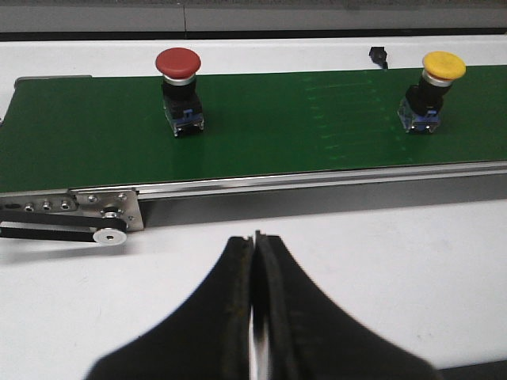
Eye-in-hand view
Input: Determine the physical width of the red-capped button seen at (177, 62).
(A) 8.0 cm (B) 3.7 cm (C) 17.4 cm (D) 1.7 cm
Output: (B) 3.7 cm
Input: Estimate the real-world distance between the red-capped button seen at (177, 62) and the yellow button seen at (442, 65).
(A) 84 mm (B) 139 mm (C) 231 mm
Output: (C) 231 mm
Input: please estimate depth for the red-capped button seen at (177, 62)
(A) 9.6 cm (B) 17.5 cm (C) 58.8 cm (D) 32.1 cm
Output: (D) 32.1 cm
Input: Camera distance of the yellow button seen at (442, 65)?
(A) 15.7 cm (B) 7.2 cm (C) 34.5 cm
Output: (C) 34.5 cm
